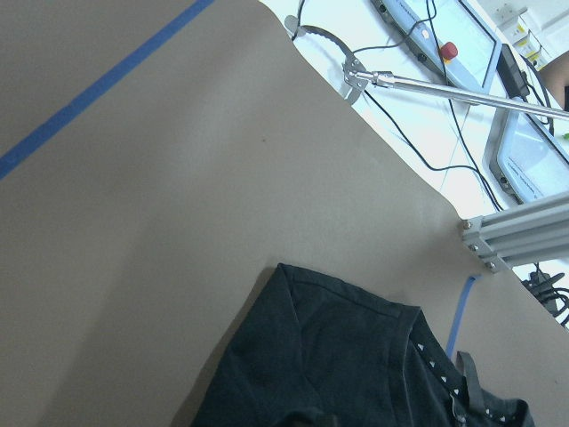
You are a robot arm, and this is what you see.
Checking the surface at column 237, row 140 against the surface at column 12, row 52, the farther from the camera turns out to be the surface at column 237, row 140.
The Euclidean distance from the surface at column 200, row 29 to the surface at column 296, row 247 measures twenty-one centimetres.
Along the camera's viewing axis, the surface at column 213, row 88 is thirty-six centimetres out.
